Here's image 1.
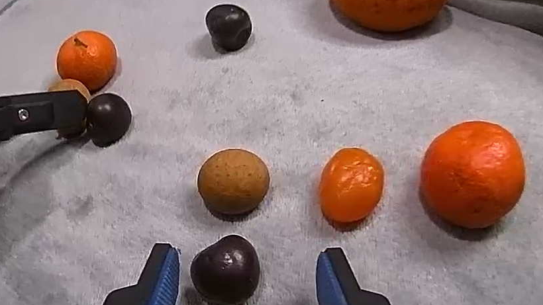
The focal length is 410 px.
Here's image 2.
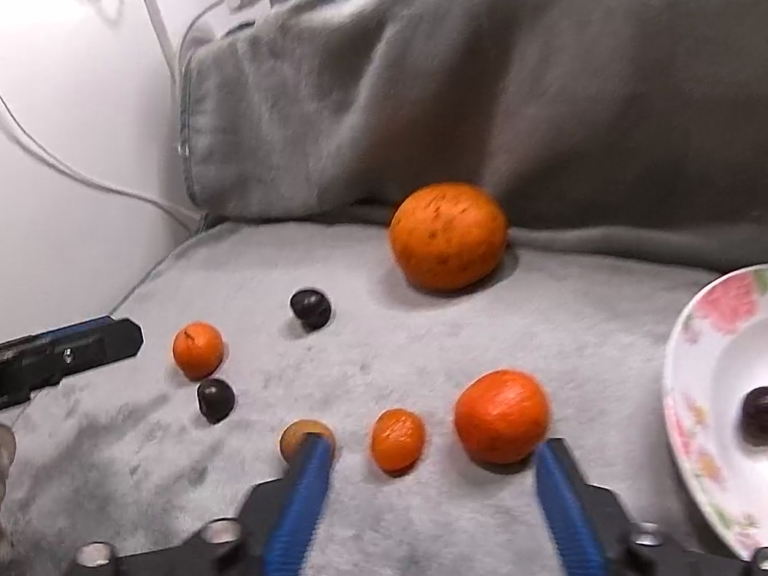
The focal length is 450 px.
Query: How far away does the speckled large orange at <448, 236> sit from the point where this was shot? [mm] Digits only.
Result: 251
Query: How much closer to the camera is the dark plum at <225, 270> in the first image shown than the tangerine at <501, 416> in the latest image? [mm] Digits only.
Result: 43
